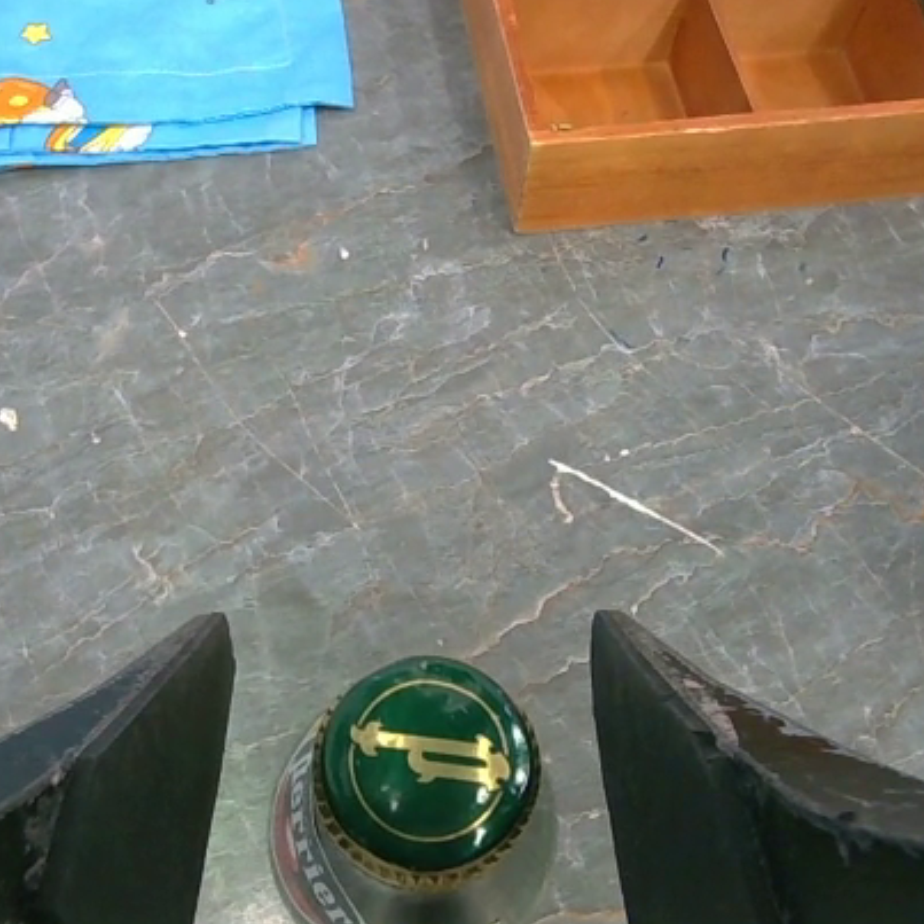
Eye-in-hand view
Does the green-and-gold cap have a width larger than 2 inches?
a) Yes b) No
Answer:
b
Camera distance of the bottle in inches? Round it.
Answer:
4 inches
